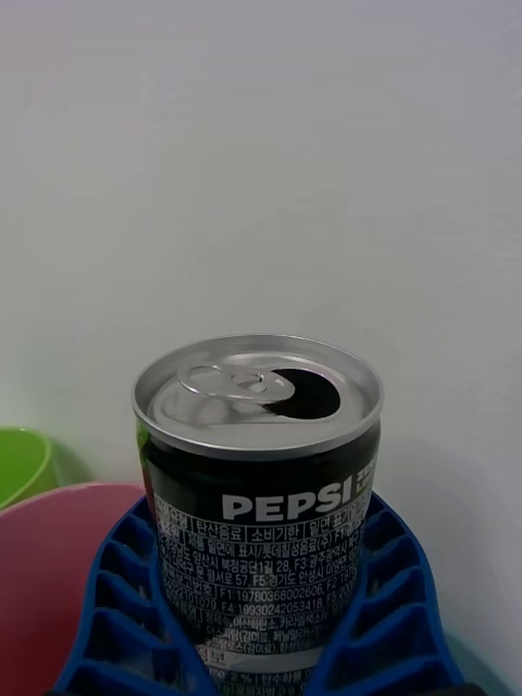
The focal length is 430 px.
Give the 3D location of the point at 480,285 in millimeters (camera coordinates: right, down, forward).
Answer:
(90, -26, 170)

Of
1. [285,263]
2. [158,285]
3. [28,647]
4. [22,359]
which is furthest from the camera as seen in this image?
[22,359]

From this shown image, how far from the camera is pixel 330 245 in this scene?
0.19 m

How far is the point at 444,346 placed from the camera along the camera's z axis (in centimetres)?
18.5

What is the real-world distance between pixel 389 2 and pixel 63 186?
0.693ft

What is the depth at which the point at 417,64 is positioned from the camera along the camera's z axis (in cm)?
15.5

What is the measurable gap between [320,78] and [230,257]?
88 mm

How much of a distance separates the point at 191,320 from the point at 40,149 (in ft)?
0.50

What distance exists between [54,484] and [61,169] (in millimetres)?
248

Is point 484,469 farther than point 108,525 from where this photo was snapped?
No

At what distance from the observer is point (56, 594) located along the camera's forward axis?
1.013ft

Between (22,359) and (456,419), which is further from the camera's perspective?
(22,359)

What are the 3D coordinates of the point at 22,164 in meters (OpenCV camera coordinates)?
(-0.160, -0.127, 0.288)

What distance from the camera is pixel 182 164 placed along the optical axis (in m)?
0.22

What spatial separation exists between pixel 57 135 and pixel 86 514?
255 mm

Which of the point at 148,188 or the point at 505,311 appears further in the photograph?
the point at 148,188

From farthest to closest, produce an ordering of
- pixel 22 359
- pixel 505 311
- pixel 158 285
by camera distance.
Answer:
pixel 22 359 → pixel 158 285 → pixel 505 311

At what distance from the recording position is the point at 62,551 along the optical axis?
30.6 centimetres

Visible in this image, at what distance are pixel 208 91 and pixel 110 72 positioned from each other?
0.218ft

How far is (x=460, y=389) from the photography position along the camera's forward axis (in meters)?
0.19

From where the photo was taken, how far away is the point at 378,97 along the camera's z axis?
16.4 cm

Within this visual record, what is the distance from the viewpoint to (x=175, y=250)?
0.24 metres

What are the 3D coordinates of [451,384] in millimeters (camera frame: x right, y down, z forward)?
(86, 15, 189)
